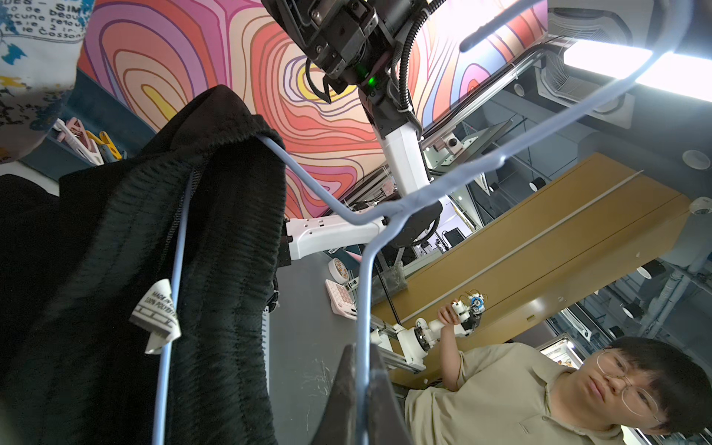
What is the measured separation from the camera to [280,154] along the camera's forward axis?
0.150 meters

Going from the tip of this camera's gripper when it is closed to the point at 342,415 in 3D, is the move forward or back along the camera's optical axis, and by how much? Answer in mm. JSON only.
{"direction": "back", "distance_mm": 33}

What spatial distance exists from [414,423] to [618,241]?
6.961 feet

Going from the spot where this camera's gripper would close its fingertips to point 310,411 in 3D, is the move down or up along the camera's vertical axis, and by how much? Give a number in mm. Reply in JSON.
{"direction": "down", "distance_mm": 289}

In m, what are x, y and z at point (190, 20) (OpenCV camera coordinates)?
(-0.323, -0.359, 0.478)

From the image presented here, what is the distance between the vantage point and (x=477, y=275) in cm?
226.8

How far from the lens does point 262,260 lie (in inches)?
5.73

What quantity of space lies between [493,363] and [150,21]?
125.0 centimetres

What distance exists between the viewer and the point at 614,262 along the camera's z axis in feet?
6.493

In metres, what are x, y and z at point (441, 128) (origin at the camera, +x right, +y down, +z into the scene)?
(0.255, -0.257, 0.753)

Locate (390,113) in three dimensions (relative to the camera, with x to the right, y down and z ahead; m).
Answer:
(0.046, -0.140, 0.351)

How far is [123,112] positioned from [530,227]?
265.1cm

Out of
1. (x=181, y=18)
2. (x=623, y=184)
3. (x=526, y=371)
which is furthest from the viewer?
(x=623, y=184)

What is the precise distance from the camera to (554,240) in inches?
81.39

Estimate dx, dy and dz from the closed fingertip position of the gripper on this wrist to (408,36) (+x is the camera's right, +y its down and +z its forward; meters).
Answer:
(0.062, -0.263, 0.214)

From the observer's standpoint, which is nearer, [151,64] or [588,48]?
[151,64]

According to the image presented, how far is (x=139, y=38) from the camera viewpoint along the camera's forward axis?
1.560 ft

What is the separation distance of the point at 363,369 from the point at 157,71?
0.686 meters

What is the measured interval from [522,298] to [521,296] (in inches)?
0.59

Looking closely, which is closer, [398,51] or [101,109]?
[398,51]

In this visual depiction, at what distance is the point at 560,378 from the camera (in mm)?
776

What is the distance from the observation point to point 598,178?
2088 mm

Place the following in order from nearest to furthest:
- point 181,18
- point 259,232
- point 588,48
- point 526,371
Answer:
point 259,232
point 181,18
point 588,48
point 526,371

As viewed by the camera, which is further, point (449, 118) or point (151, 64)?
point (449, 118)

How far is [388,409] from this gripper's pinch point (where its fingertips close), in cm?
3.3

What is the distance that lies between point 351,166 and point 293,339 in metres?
0.479

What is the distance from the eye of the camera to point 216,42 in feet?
1.665
